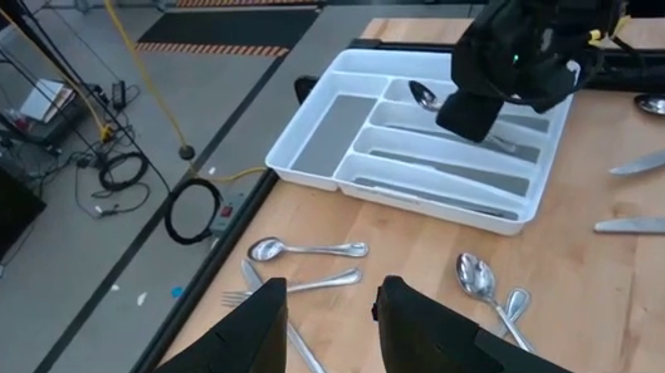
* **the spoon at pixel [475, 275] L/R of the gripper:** right
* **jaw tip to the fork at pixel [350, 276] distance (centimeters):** 43.5
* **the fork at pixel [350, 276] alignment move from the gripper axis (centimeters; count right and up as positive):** (6.0, -18.6)
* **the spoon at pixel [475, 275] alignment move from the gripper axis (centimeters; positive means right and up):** (19.9, -15.7)
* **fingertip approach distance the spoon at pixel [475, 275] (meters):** 0.333
